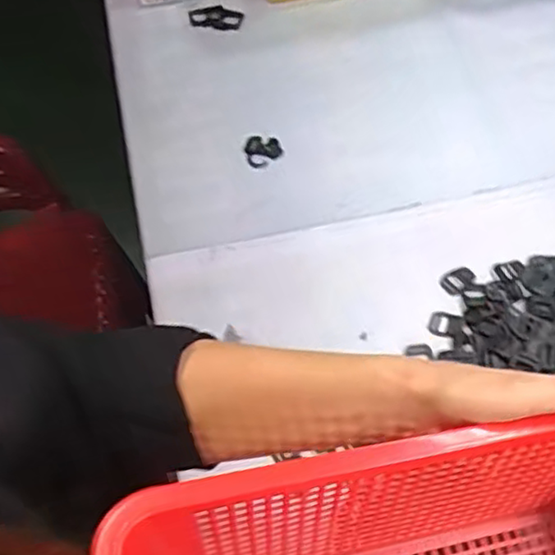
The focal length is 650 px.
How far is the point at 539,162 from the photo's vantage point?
2.613 feet

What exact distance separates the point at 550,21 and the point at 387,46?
0.825 ft

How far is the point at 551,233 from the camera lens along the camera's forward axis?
73.7 cm

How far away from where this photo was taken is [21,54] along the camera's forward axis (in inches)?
42.54

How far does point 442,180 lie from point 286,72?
0.296 m

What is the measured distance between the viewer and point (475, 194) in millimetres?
797

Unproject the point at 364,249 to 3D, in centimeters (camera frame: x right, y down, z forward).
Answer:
(10.9, -3.2, 79.3)

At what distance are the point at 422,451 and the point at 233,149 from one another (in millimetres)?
659

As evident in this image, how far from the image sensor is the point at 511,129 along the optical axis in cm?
83.6

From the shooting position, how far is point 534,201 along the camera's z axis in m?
0.768

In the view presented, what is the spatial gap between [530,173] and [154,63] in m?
0.564

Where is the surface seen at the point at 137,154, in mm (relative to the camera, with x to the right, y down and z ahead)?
(-172, -152, 925)

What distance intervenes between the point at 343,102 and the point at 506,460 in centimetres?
68.8

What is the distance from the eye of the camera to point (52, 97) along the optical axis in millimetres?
1153

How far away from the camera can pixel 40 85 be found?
112.9 cm

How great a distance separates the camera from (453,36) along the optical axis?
0.966 meters

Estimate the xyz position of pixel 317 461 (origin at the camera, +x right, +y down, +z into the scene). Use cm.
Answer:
(1.8, 8.5, 29.0)

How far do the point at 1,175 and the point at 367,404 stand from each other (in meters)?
1.070
